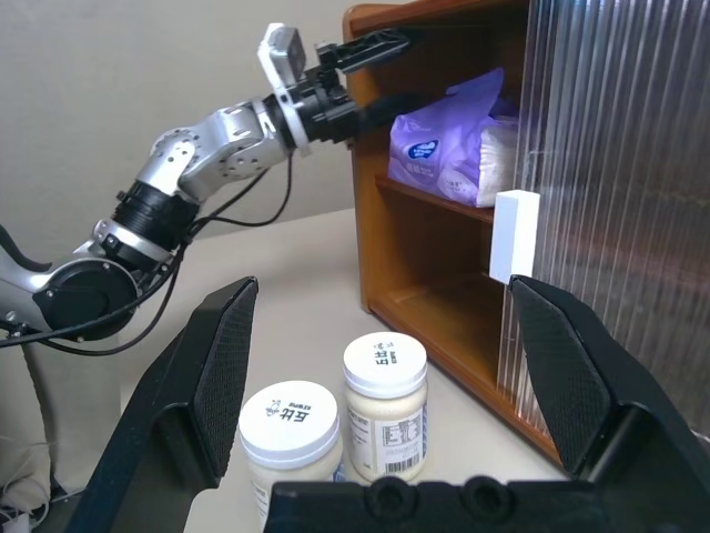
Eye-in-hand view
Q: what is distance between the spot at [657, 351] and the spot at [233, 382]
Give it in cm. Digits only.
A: 22.5
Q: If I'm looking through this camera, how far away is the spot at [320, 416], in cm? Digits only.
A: 23.9
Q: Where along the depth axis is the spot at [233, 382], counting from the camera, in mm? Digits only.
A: 89
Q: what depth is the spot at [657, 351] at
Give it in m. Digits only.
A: 0.221
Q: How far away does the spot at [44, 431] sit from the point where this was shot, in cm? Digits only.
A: 109.6
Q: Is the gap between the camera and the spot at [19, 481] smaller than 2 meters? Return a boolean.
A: true
